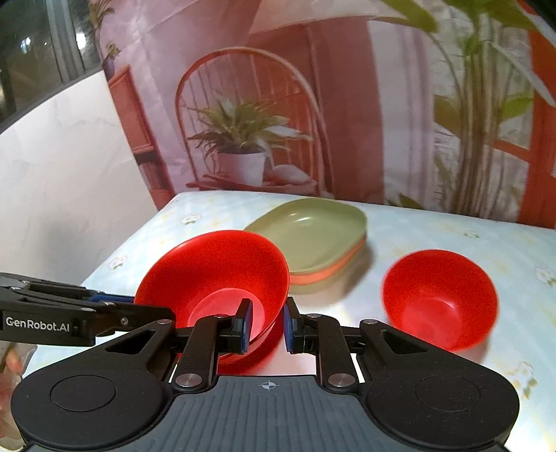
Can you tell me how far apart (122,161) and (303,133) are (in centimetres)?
84.1

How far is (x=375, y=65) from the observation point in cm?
32.5

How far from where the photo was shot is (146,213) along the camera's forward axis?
1105 millimetres

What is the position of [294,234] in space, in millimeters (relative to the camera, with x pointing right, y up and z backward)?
(39, 13, -367)

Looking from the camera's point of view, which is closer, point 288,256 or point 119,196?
point 288,256

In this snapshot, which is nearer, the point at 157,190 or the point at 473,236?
the point at 473,236

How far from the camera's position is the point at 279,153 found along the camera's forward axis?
54.5 centimetres

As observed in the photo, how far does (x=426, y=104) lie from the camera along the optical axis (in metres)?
0.322

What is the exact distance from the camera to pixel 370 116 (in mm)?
393

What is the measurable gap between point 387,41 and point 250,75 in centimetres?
28.0

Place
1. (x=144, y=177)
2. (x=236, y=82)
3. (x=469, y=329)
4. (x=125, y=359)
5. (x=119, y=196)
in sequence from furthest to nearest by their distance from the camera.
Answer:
(x=119, y=196) → (x=144, y=177) → (x=236, y=82) → (x=469, y=329) → (x=125, y=359)

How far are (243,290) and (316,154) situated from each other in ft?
1.272

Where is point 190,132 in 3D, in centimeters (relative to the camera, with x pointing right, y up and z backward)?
(-20.6, 30.0, -63.8)

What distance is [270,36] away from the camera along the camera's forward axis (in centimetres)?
37.1

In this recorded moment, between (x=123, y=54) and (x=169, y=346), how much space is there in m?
0.878

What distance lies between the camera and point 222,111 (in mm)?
544

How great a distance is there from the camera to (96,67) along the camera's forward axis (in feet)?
2.583

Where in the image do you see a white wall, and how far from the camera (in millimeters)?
[63, 191], 829 millimeters
